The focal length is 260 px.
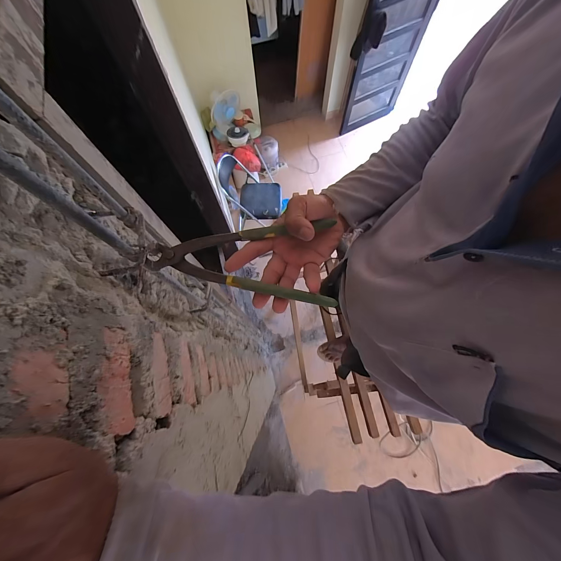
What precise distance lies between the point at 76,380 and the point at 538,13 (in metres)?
0.39

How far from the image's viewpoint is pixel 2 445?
119 mm

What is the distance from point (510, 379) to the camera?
16.5 centimetres

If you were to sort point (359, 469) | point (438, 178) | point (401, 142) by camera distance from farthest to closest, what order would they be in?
1. point (359, 469)
2. point (401, 142)
3. point (438, 178)

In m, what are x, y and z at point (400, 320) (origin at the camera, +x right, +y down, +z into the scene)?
(0.121, 0.040, 0.264)

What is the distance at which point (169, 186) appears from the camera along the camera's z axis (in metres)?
1.44

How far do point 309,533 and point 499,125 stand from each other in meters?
0.30

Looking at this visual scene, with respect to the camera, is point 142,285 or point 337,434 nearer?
point 142,285

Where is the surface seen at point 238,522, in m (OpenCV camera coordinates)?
(-0.028, 0.160, 0.173)

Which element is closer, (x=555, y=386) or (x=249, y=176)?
(x=555, y=386)

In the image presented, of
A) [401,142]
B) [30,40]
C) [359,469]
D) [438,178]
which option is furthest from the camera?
[359,469]

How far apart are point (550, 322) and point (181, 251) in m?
0.31

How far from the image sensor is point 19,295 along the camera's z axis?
0.17 metres

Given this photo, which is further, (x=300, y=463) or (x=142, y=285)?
(x=300, y=463)

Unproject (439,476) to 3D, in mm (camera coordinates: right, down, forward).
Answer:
(1156, 1423, 1901)

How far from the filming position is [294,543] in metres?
0.17

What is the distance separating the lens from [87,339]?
21.4cm

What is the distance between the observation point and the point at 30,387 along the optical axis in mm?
159

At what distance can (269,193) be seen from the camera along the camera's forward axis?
2.38 metres

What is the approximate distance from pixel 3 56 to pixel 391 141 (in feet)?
1.31

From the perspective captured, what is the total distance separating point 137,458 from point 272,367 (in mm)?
2090

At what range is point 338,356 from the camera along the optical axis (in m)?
1.18

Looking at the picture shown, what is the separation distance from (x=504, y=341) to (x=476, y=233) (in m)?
0.07
